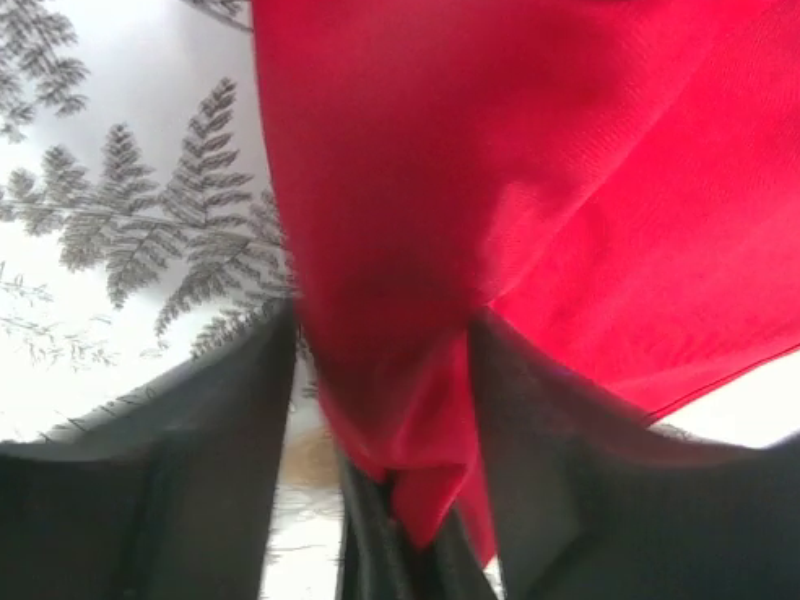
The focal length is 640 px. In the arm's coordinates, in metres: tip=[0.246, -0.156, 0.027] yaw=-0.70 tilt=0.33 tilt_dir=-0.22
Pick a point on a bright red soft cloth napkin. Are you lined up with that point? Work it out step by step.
Bright red soft cloth napkin: pixel (651, 228)
Spot straight below the gripper: (378, 318)
Offset right in the picture ≈ 0.075 m
Offset up in the picture ≈ 0.006 m
Picture right, in the arm's axes = (cos(yaw), sin(yaw)) = (cos(-0.70), sin(-0.70)) = (0.765, -0.644)
Picture up, in the arm's axes = (-sin(yaw), cos(yaw)) = (0.644, 0.765)
Move = offset right · picture right + offset up · picture up = 0.075 · (0.765, -0.644) + 0.006 · (0.644, 0.765) = (0.061, -0.044) m
New position = tip + move = (0.246, -0.156) + (0.061, -0.044) = (0.307, -0.200) m
Distance to move = √(0.061² + (-0.044)²) = 0.075 m
Lined up (within 0.02 m)? 0.075 ≥ 0.02, so no
